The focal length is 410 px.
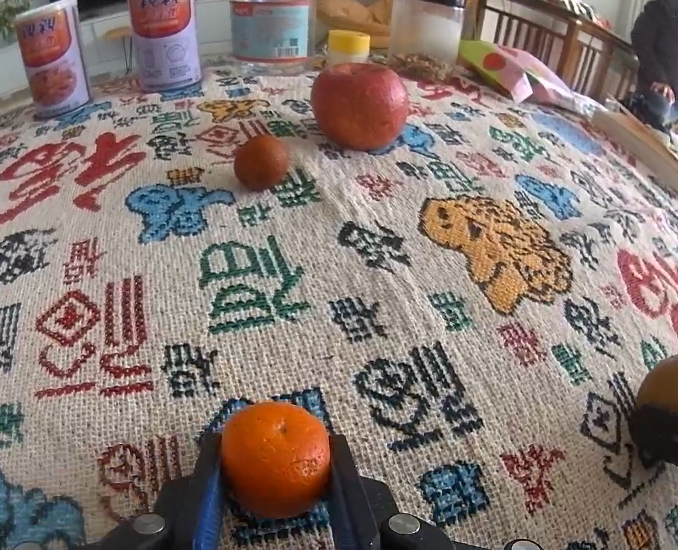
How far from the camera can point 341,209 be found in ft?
0.703

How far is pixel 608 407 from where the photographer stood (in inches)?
5.87

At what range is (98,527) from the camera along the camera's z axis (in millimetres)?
91

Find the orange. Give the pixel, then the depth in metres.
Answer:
[276, 458], 0.095 metres

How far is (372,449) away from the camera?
0.412 feet

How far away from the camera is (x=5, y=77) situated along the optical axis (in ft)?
5.688

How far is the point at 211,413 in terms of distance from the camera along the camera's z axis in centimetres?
12.7

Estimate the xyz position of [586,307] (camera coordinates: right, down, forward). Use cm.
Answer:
(13.6, 1.1, 19.5)

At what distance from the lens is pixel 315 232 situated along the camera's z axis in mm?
201

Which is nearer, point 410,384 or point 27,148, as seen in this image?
point 410,384

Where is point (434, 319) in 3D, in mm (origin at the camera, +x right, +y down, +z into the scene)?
(41, 18, 170)

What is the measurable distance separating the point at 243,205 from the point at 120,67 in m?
2.615

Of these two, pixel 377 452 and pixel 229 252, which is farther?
pixel 229 252

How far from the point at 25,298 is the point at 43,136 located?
0.219m

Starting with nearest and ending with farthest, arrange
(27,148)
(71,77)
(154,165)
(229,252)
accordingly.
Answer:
(229,252), (154,165), (27,148), (71,77)

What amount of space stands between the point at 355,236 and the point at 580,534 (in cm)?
16.5

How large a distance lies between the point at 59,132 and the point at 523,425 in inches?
15.30

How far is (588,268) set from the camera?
0.219m
